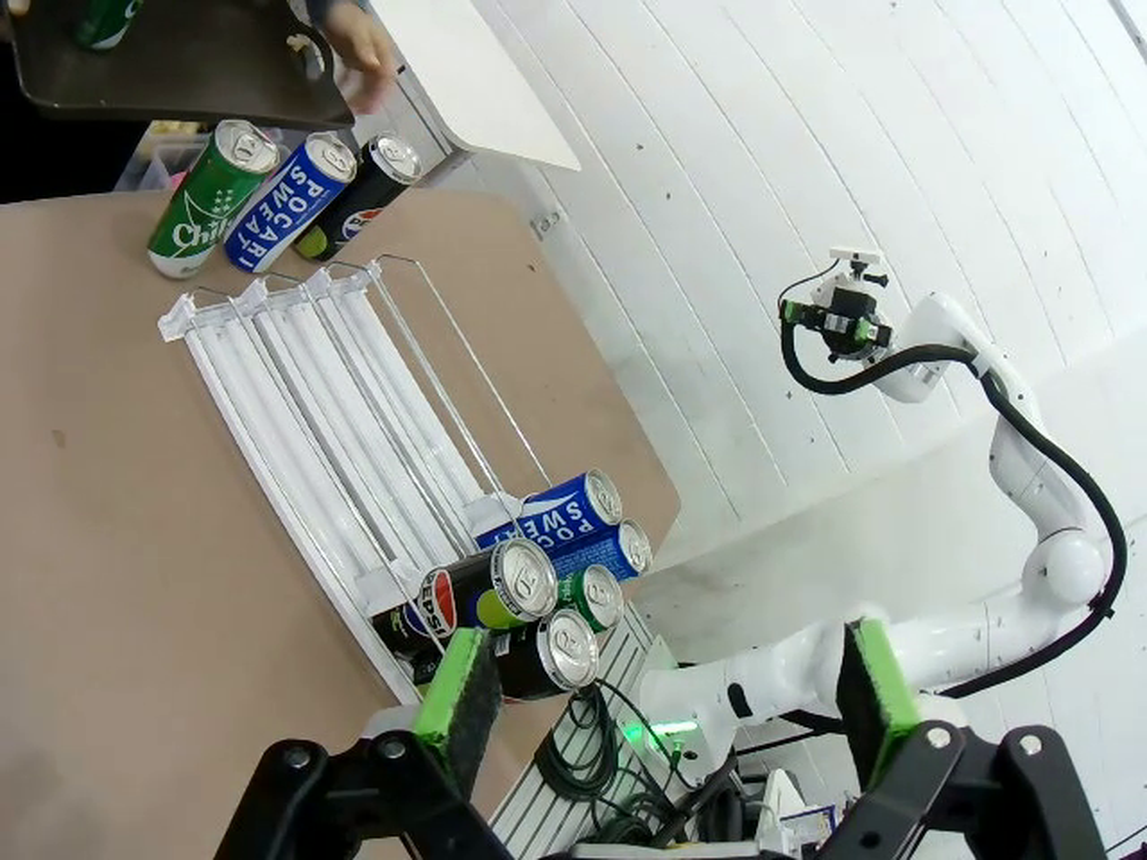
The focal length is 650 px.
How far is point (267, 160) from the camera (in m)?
0.381
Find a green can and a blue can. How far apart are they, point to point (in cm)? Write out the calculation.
Green can: pixel (592, 592), depth ≈ 47.2 cm
Blue can: pixel (319, 169), depth ≈ 43.4 cm
Difference in the image plane ≈ 37.4 cm
Depth difference = 47.2 − 43.4 = 3.8 cm
Distance = √(difference in the image plane² + depth difference²) = √(37.4² + 3.8²) = 37.6 cm
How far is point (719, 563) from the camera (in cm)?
200.2
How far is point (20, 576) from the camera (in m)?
0.265
